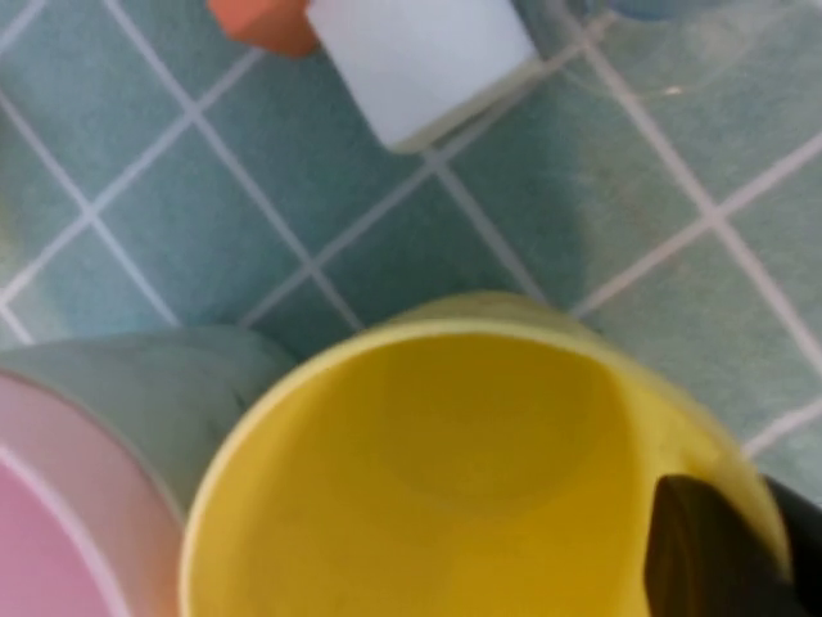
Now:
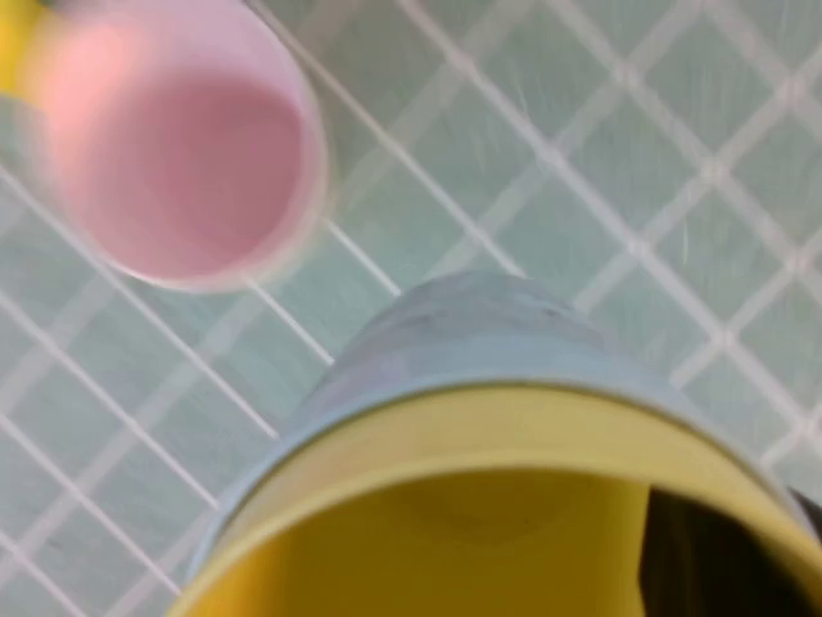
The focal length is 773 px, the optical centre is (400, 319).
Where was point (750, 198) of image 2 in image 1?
out of view
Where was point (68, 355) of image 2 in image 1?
out of view
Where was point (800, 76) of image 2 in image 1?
out of view
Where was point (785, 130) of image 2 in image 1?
out of view
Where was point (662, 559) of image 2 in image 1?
on the gripper
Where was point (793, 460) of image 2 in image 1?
out of view
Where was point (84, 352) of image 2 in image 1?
out of view
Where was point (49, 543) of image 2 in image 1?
out of view
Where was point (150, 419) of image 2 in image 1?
out of view
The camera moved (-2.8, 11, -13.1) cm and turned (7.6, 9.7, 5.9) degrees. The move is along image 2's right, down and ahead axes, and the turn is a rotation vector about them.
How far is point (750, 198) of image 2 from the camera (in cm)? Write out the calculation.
In image 1: out of view, so can't triangulate
Depth ≈ 32.8 cm
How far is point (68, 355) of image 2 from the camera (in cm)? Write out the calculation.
In image 1: out of view, so can't triangulate
Depth ≈ 33.5 cm
